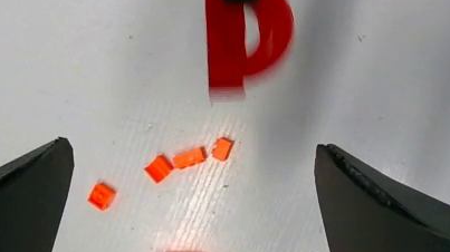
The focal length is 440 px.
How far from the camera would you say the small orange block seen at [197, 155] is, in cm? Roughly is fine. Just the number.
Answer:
34
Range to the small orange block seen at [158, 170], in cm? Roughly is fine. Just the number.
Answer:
35
